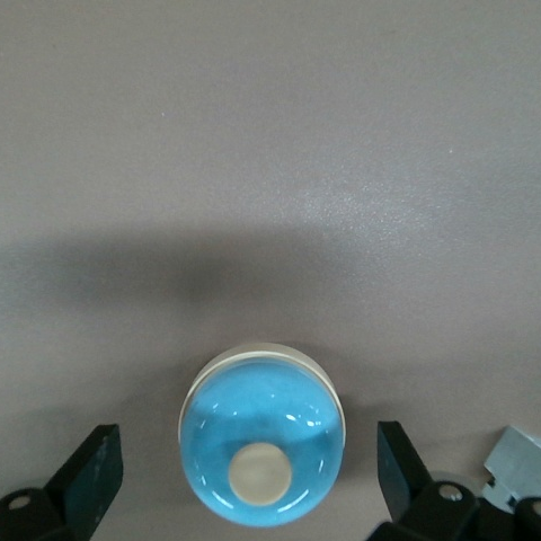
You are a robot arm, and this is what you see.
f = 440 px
Operator: How far am I from the blue bell seen at (x=262, y=436), measured at the fingertips (mm)? A rough figure will do. Return JSON.
Robot: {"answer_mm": 28}
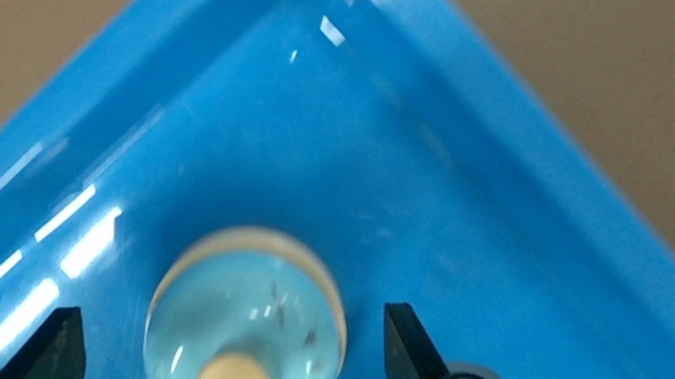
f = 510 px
Operator: How far am I from the pale-blue bell seen at (x=245, y=338), measured at the fingertips (mm)? A rough figure will do. Return JSON.
Robot: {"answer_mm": 25}
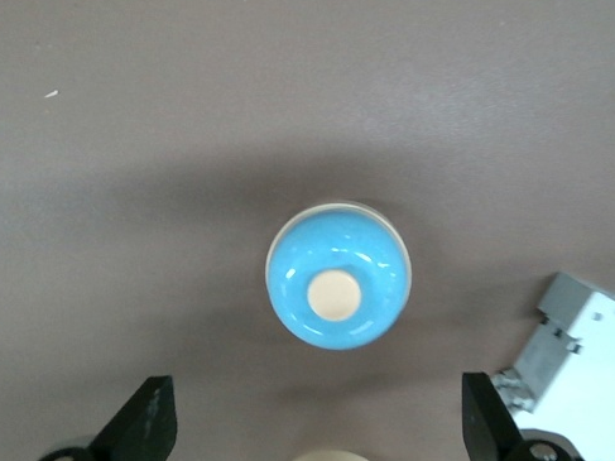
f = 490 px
Operator: How far am I from the blue dome bell seen at (x=339, y=292), measured at the fingertips (mm)? A rough figure will do. Return JSON.
Robot: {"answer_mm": 35}
